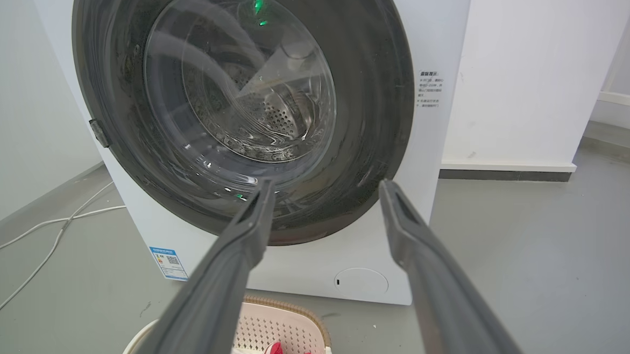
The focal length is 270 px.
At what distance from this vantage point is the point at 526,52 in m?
0.762

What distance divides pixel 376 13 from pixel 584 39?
869 millimetres

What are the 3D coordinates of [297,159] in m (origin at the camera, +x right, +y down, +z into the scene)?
(-0.030, -0.030, 0.457)

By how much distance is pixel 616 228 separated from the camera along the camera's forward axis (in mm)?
705

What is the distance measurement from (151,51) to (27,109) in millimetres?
1021

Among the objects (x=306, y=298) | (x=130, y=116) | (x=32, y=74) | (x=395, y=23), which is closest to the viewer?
(x=395, y=23)

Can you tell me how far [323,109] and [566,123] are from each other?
0.945 meters

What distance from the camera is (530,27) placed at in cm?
72.7

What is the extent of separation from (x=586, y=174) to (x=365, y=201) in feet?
3.640

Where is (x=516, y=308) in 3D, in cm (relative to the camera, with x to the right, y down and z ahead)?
(44.3, 29.0, 56.1)

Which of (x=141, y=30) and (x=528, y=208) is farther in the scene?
(x=528, y=208)

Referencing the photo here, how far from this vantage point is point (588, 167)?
0.986 m

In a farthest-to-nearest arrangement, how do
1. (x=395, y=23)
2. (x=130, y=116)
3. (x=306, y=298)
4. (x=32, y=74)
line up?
(x=32, y=74) → (x=306, y=298) → (x=130, y=116) → (x=395, y=23)

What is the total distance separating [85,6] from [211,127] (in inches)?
9.11

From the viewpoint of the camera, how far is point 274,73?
0.413 meters

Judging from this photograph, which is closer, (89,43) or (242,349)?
(89,43)

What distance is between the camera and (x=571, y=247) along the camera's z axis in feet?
2.226

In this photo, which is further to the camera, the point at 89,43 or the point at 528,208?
the point at 528,208

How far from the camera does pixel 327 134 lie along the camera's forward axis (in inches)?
15.74

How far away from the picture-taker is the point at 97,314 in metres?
0.646

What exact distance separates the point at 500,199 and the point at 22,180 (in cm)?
177.7

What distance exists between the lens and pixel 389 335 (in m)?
0.544

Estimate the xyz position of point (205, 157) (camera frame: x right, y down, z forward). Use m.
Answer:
(-0.198, -0.036, 0.483)
